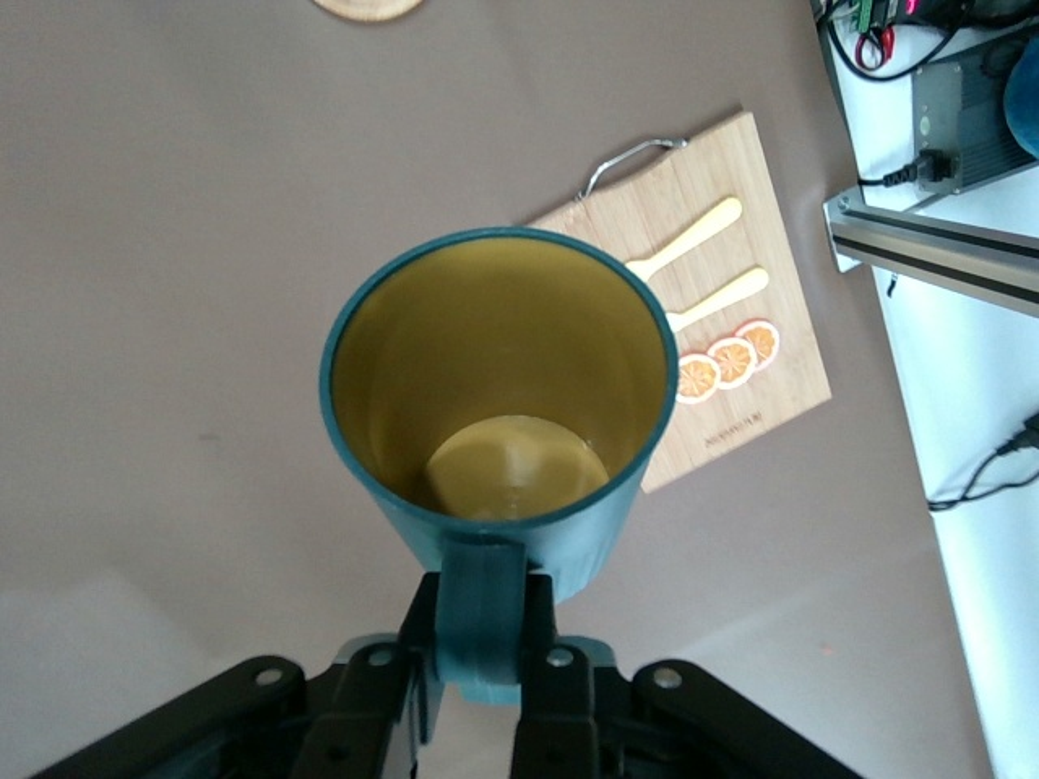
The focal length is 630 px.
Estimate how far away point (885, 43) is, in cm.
57.8
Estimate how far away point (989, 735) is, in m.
1.07
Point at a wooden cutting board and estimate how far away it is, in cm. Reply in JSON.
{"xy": [629, 218], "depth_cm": 58.3}
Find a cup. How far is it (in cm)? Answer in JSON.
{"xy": [499, 369], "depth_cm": 18.6}
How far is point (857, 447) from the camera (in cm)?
76.3
